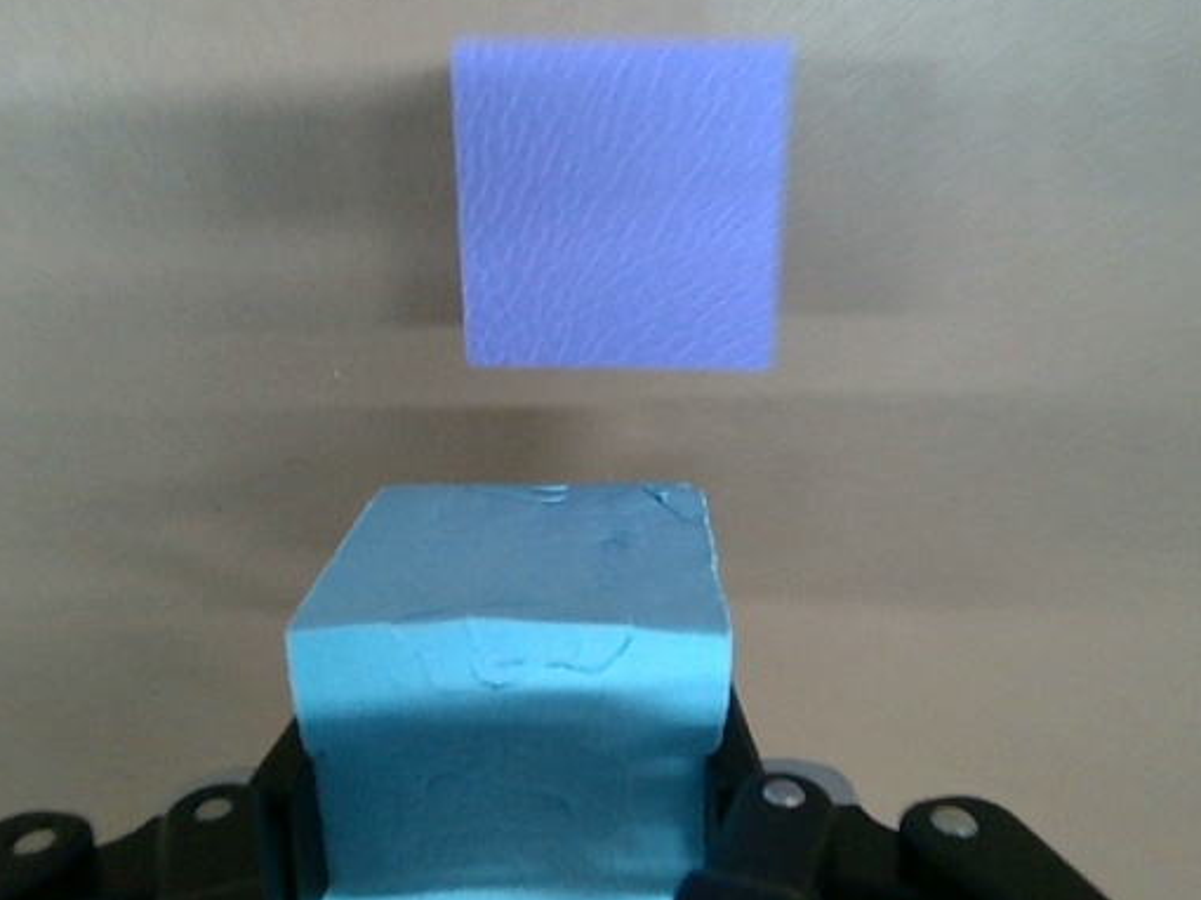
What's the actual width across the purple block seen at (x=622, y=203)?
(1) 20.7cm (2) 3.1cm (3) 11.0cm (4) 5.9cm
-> (4)
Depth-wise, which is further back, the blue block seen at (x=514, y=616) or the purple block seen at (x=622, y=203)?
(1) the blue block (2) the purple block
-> (2)
